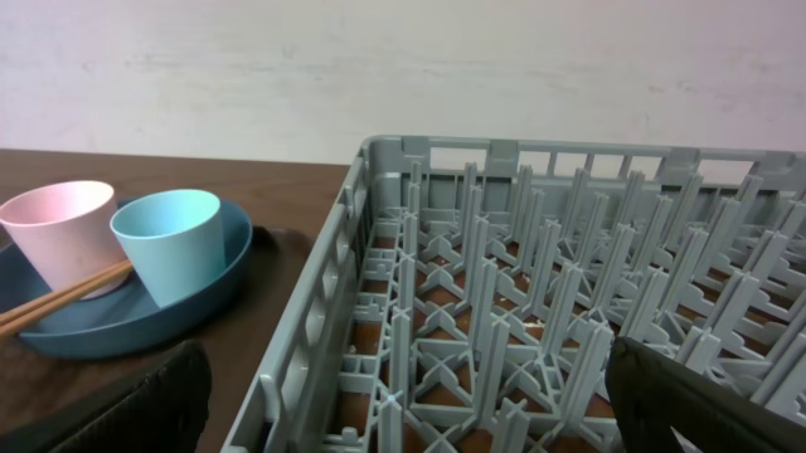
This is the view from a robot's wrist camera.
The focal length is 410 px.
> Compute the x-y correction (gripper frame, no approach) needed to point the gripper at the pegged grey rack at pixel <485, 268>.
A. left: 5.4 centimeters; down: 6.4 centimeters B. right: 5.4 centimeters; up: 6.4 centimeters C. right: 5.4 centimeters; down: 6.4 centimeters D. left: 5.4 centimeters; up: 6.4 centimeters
C.
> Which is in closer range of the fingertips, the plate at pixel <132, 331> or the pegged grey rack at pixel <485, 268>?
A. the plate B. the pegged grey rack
B.
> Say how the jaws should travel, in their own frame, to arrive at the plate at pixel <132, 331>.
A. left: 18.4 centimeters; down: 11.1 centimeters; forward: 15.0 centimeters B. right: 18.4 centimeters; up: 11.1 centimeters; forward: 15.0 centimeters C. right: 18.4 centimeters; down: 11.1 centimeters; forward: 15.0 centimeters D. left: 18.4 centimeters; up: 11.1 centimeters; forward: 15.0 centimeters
A.
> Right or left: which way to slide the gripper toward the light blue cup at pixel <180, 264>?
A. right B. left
B.
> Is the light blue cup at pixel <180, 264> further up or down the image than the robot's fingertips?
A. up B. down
A.
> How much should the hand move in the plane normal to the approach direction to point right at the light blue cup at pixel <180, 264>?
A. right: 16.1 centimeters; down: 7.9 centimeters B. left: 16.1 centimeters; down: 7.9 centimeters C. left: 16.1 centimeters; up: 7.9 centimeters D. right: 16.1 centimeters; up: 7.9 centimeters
B.
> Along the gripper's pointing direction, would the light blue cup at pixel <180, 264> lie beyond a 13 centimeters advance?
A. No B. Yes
B.
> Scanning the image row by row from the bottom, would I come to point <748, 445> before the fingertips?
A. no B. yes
B.
